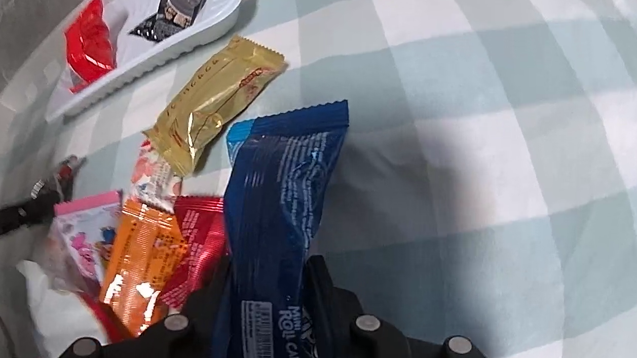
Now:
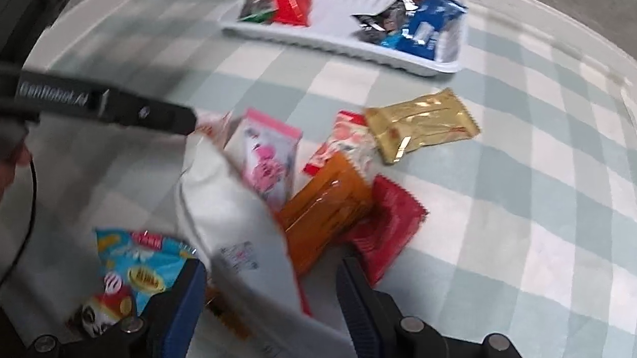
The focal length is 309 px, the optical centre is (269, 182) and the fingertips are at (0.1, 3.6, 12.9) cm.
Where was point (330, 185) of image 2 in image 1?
[129, 245]
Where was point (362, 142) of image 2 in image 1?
[155, 170]
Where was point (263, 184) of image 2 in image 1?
[91, 269]
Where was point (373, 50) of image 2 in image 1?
[158, 50]
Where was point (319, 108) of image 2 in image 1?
[130, 152]
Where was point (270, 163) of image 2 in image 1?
[83, 250]
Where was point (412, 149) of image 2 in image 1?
[212, 138]
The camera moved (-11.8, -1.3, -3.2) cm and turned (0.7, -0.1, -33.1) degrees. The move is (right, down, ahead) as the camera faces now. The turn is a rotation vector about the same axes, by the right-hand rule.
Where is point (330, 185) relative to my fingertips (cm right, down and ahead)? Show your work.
Match in image 1: (129, 245)
Lens distortion: large, but it mostly cancels out here
Without the rotation = (129, 245) rotated by (-0.7, 0.1, 33.1) degrees = (117, 162)
Parallax in x = 117 − 330 = -213 px
Pixels from centre = 117 − 269 = -152 px
Depth = (focal length × move right − pixels from centre × move ahead) ÷ parallax = (309 × (-11.8) − (-152) × (-3.2)) ÷ (-213) = (-3646.2 − 486.4) ÷ (-213) = -4132.6 ÷ (-213) = 19.4 cm
Right of the camera = (x − centre x) × depth ÷ focal length = (330 − 269) × 19.4 ÷ 309 = 3.8 cm
Down from the camera = (y − centre y) × depth ÷ focal length = (185 − 182) × 19.4 ÷ 309 = 0.2 cm
From the fingertips = (right, down, depth) − fingertips = (3.8, 0.2, 19.4) − (0.1, 3.6, 12.9) = (3.7, -3.4, 6.5) cm
Between the fingers? no
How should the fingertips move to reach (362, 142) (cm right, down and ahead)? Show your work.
Match in image 1: (155, 170)
Lens distortion: small
Without the rotation = (155, 170) rotated by (-0.7, 0.1, 33.1) degrees = (180, 114)
Parallax in x = 180 − 362 = -182 px
Pixels from centre = 180 − 269 = -89 px
Depth = (focal length × move right − pixels from centre × move ahead) ÷ parallax = (309 × (-11.8) − (-89) × (-3.2)) ÷ (-182) = (-3646.2 − 284.8) ÷ (-182) = -3931 ÷ (-182) = 21.6 cm
Right of the camera ≈ 6.7 cm
Down from the camera ≈ -2.9 cm
From the fingertips = (right, down, depth) − fingertips = (6.7, -2.9, 21.6) − (0.1, 3.6, 12.9) = (6.6, -6.5, 8.7) cm
Between the fingers? no
